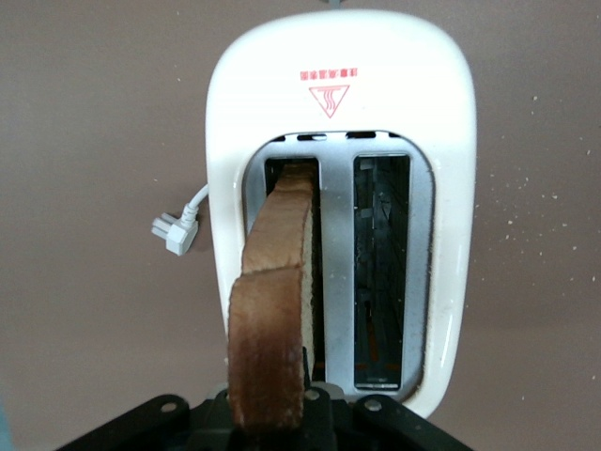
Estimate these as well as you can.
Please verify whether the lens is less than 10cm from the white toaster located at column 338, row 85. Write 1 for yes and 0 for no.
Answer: 0
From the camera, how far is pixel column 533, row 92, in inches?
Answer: It's 11in away.
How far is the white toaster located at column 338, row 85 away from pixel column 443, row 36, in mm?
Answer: I get 50mm.
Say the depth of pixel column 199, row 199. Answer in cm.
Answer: About 33cm from the camera.
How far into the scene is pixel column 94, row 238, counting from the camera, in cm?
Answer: I'd say 37cm.
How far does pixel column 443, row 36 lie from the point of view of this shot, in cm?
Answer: That's 15cm.
